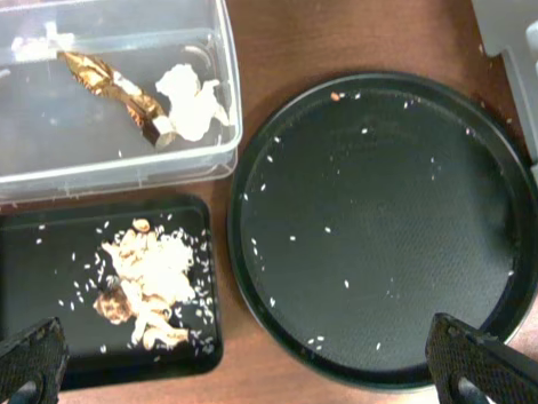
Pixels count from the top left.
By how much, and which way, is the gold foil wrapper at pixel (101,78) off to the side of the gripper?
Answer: left by 6.7 inches
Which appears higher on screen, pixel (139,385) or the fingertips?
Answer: the fingertips
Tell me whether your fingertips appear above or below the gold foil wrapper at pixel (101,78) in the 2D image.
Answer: below
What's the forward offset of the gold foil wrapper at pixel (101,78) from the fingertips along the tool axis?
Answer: 14.6 inches
